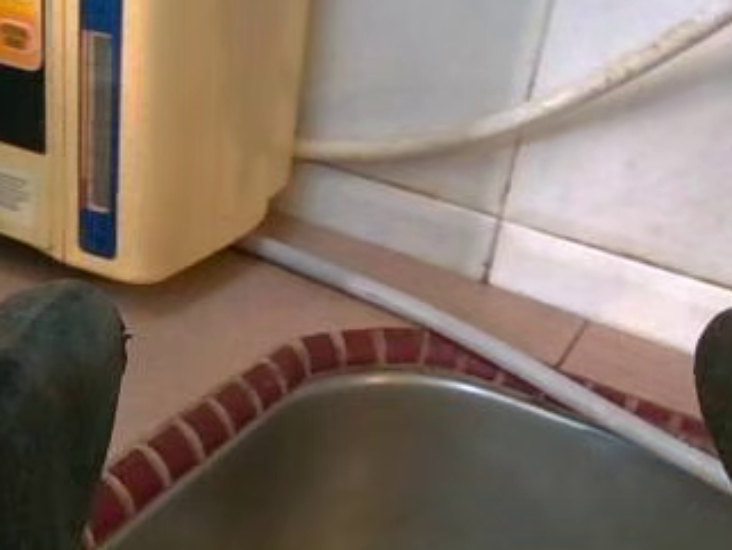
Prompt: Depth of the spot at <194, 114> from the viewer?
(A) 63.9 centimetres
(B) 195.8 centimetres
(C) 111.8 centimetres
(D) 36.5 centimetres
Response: (D) 36.5 centimetres

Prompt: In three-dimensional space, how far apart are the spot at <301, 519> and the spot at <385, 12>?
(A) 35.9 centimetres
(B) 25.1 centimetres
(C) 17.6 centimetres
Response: (B) 25.1 centimetres

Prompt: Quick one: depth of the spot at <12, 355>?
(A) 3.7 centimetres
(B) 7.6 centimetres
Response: (B) 7.6 centimetres

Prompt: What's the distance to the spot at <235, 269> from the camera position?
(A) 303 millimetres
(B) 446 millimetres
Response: (B) 446 millimetres

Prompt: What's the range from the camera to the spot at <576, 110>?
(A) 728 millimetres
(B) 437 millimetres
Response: (B) 437 millimetres

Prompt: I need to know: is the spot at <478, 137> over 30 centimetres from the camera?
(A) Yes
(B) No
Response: (A) Yes

